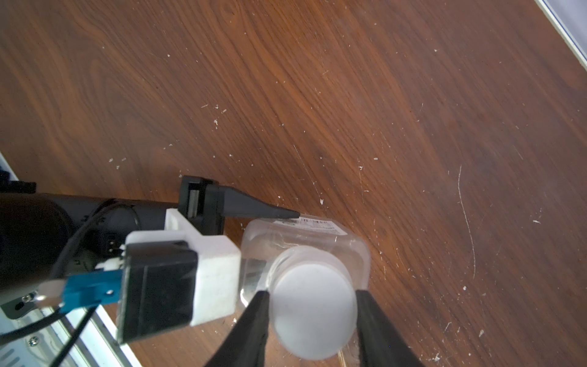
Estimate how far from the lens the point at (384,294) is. Roughly 267 millimeters from the viewpoint.
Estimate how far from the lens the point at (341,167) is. Roughly 273 millimeters from the viewpoint.
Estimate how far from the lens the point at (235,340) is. Roughly 63 millimeters from the viewpoint.
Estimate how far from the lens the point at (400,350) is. Roughly 62 millimeters from the viewpoint.
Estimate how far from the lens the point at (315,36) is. Roughly 283 millimeters from the viewpoint.
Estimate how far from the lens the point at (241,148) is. Roughly 264 millimeters from the viewpoint.
